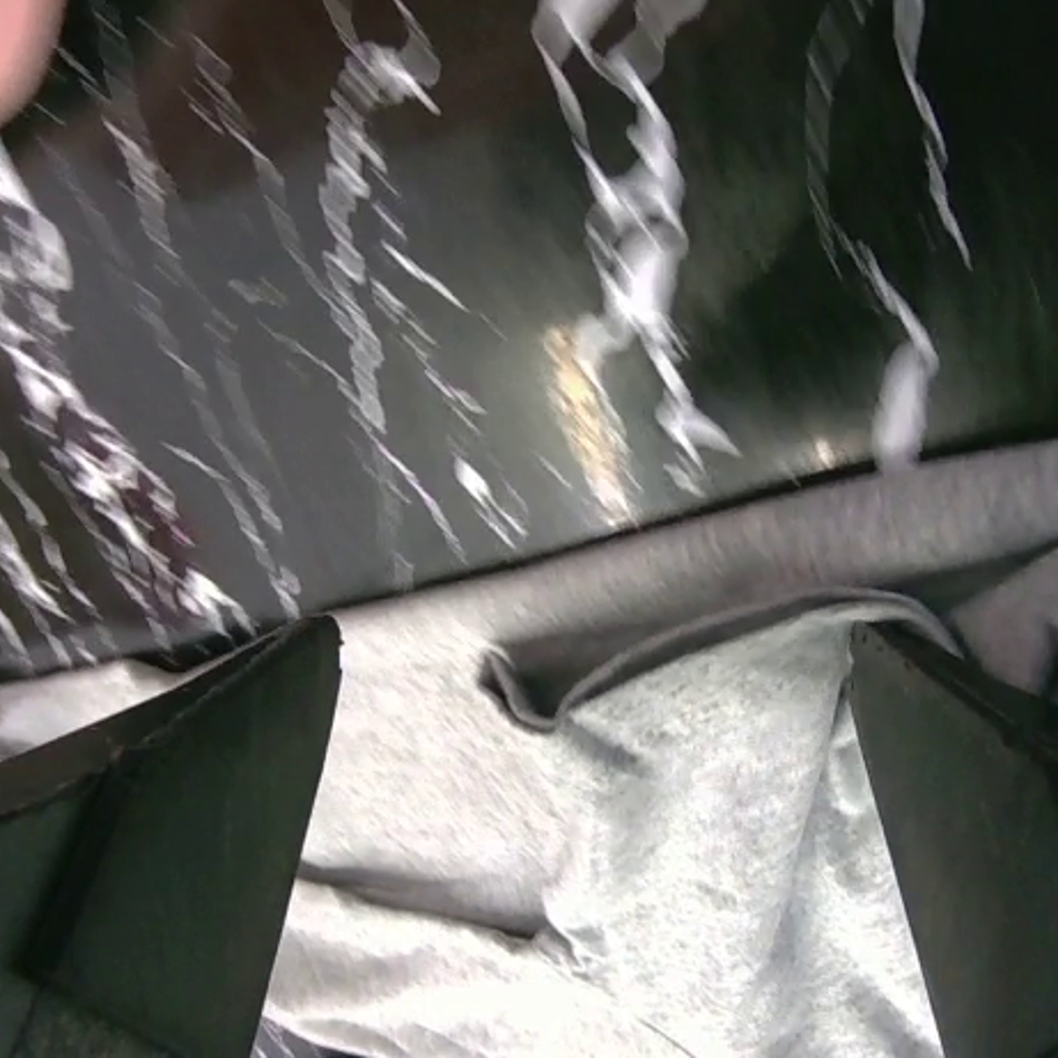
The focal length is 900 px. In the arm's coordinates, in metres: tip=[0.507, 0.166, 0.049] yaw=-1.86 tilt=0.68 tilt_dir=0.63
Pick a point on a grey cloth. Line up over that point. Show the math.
Grey cloth: pixel (652, 873)
Where the gripper would land: (682, 549)
Gap right in the picture ≈ 0.004 m
Gap up in the picture ≈ -0.072 m
Picture right, in the arm's axes = (cos(yaw), sin(yaw)) = (cos(-1.86), sin(-1.86)) = (-0.285, -0.958)
Picture up, in the arm's axes = (-sin(yaw), cos(yaw)) = (0.958, -0.285)
Move = gap right × picture right + gap up × picture up = 0.004 × (-0.285, -0.958) + (-0.072) × (0.958, -0.285) = (-0.070, 0.017) m
Goal = tip + move = (0.507, 0.166) + (-0.070, 0.017) = (0.437, 0.183) m
Length of the move = √((-0.070)² + 0.017²) = 0.072 m
Lined up before the move (within 0.02 m)? 0.072 ≥ 0.02, so no
